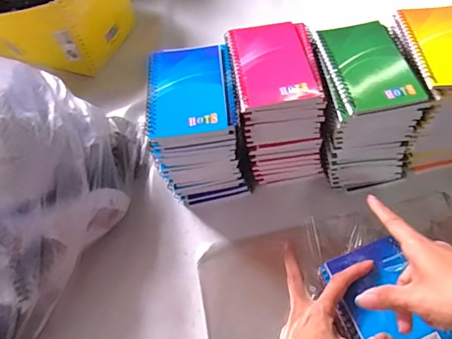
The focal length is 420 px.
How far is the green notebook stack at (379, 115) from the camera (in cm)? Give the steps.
Edges: (371, 21), (371, 186)
Physical size ≈ 20.5 cm
Apparent size = 186 - 21 = 165 px
Distance from the camera = focal length · physical size / apparent size = 420 · 20.5 / 165 = 52.2 cm
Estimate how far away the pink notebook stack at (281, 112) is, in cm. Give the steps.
Edges: (267, 24), (296, 179)
Physical size ≈ 20.2 cm
Apparent size = √((296 - 267)² + (179 - 24)²) = 158 px
Distance from the camera = focal length · physical size / apparent size = 420 · 20.2 / 158 = 53.7 cm
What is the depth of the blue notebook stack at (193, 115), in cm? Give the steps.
Edges: (179, 49), (208, 202)
Physical size ≈ 19.5 cm
Apparent size = √((208 - 179)² + (202 - 49)²) = 156 px
Distance from the camera = focal length · physical size / apparent size = 420 · 19.5 / 156 = 52.5 cm
